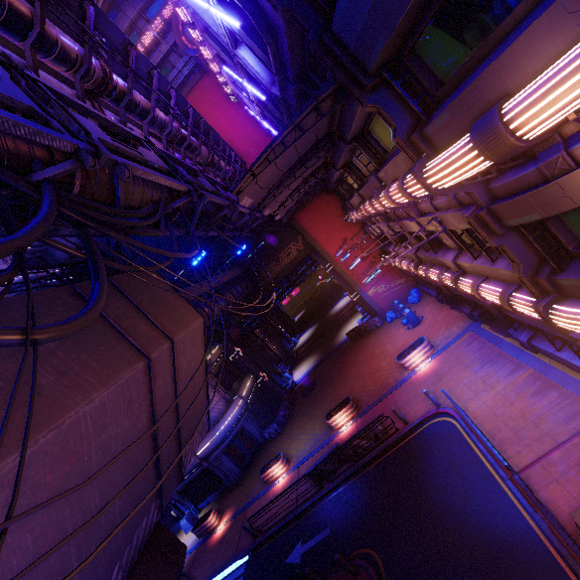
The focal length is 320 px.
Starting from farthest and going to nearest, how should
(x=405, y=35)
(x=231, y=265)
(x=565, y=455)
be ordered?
(x=231, y=265) > (x=565, y=455) > (x=405, y=35)

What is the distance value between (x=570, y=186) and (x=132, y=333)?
10.1m

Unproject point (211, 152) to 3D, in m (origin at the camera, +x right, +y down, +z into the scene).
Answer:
(-4.72, -8.15, 19.05)

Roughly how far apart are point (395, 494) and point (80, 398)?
1315 cm

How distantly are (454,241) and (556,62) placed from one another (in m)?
8.78

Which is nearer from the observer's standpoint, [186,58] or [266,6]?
[266,6]

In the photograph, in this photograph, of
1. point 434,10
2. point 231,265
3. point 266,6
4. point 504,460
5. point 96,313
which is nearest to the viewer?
point 96,313

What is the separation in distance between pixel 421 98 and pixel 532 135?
2.81 meters

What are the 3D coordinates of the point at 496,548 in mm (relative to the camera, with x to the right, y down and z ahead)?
(6055, 7625, 9252)

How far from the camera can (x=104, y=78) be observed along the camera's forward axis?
30.5 ft

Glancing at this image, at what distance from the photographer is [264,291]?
3103 centimetres

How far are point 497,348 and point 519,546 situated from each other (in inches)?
344

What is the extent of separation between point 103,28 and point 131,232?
21.9 feet

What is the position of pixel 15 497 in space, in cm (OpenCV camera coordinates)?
(-192, 145, 214)

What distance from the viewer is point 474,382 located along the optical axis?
585 inches

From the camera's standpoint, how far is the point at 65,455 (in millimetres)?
5391

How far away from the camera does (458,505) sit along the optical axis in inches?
437

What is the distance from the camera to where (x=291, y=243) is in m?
30.3

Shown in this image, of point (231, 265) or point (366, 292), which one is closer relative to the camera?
point (366, 292)

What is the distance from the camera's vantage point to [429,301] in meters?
25.3

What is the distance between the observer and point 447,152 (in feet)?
21.8

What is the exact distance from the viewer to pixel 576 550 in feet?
22.4

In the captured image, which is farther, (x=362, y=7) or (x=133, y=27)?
(x=133, y=27)
